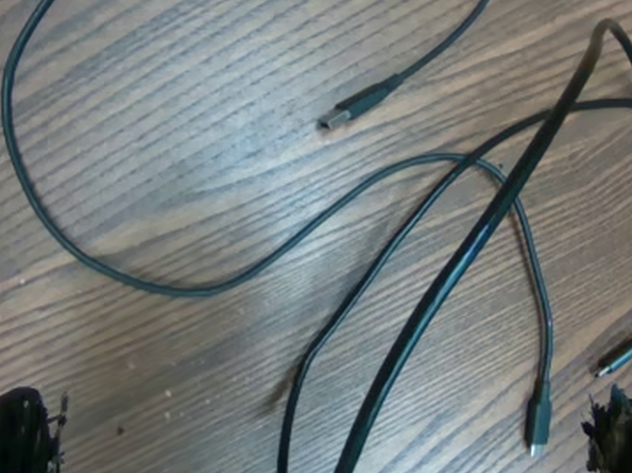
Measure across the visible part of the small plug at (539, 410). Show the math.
True span: about 4.0 cm
Endpoints: (533, 456), (543, 384)
Span in pixels = sqrt((543 - 533)^2 + (456 - 384)^2) = 73 px
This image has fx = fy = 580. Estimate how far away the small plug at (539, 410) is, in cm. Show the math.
Depth = focal length * true span / span in pixels = 580 * 4.0 / 73 = 31.8 cm
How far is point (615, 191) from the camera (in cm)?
32.6
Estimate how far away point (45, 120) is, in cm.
27.4
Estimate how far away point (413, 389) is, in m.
0.30
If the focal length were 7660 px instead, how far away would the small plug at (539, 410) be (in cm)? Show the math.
Depth = focal length * true span / span in pixels = 7660 * 4.0 / 73 = 419.7 cm
